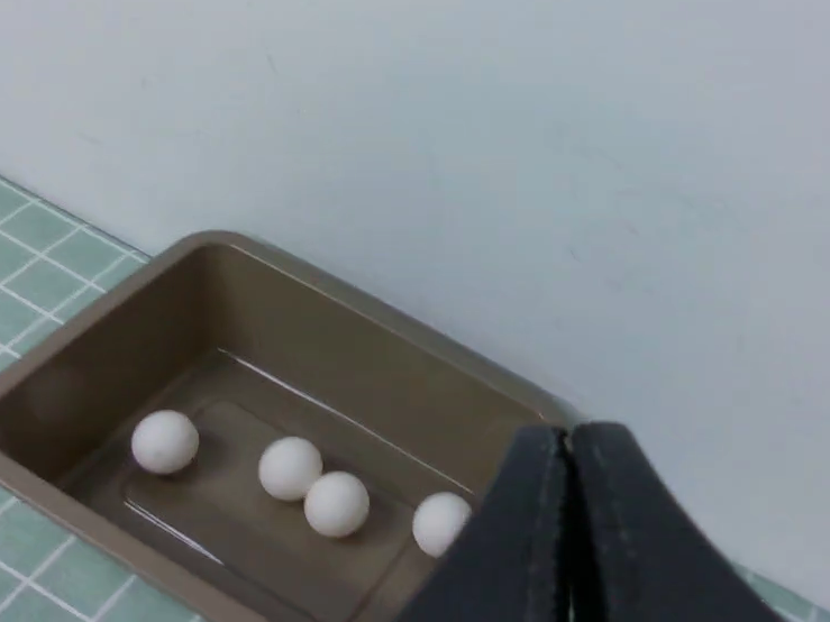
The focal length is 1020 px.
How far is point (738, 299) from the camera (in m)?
0.565
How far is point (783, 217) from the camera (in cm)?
52.0
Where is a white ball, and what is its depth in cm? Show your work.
Position in the image: (164, 435)
Opposite edges: (142, 420), (185, 464)
Size in pixels = √((185 - 142)² + (464 - 420)²) = 62 px
Real size ≈ 3.9 cm
Distance from the camera = focal length × real size / size in pixels = 1020 × 3.9 / 62 = 64.2 cm
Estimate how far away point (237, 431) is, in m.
0.700
